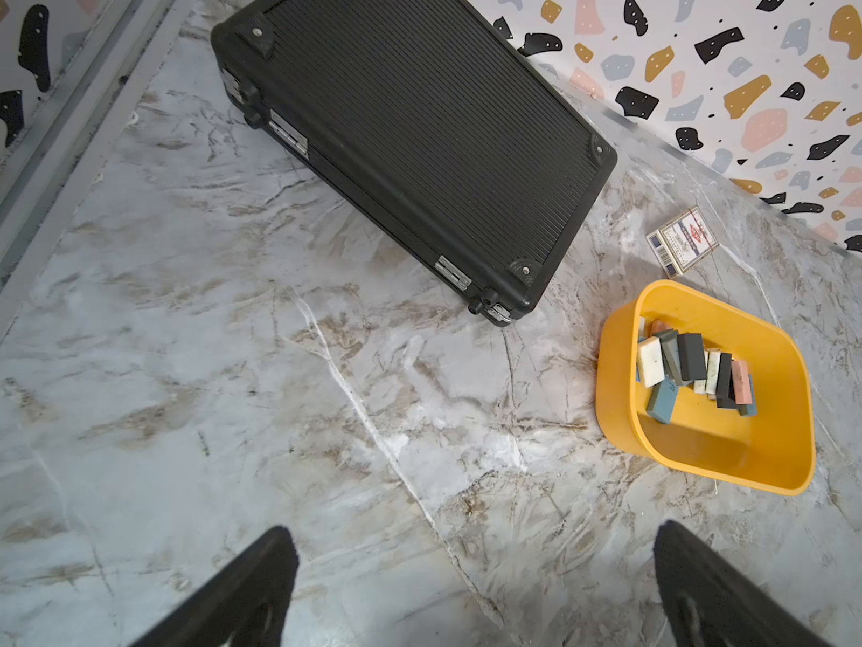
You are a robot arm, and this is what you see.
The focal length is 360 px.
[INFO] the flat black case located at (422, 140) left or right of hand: Left
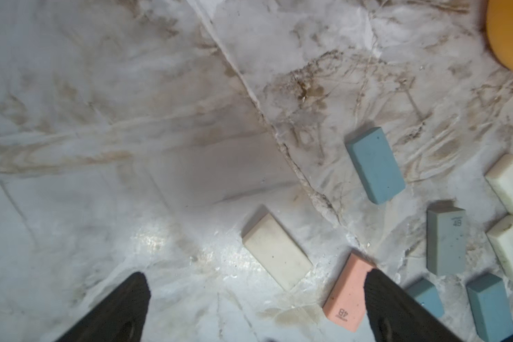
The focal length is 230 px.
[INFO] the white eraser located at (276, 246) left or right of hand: Right
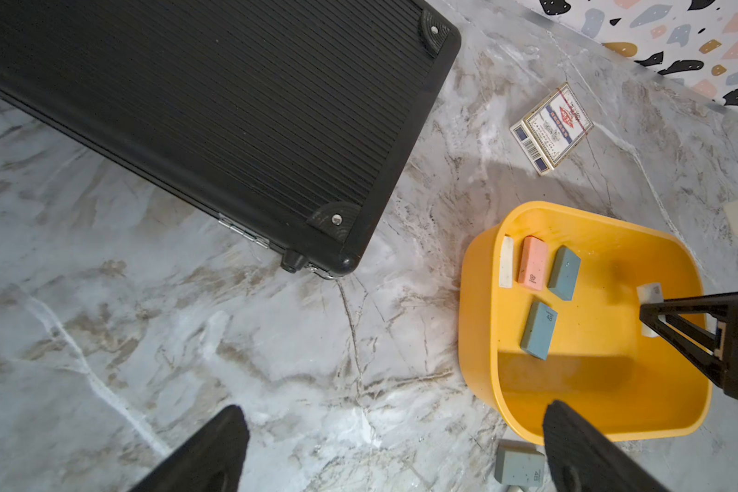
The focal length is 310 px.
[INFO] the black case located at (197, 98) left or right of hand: Left
